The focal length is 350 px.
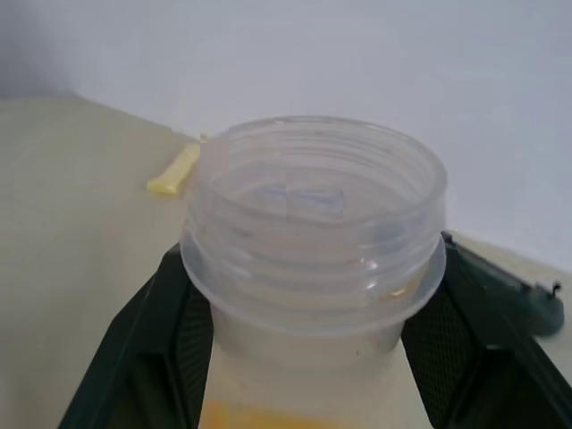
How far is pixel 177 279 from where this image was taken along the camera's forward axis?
6.7 centimetres

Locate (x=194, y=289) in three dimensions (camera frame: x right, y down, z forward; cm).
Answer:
(-1.6, 1.4, 6.6)

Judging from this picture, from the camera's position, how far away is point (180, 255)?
7.2 centimetres

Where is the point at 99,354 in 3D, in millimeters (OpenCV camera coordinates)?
(-31, 24, 60)

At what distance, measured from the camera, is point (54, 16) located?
77.8 centimetres

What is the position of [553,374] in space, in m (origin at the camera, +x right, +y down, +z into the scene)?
(0.046, 0.027, 0.059)

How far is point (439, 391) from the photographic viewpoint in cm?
6.8

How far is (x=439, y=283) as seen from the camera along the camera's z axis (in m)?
0.068

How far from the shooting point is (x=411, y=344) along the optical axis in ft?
0.252

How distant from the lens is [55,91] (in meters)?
0.816

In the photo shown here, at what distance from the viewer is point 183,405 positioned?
6.3 cm

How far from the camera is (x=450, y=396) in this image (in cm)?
6.5
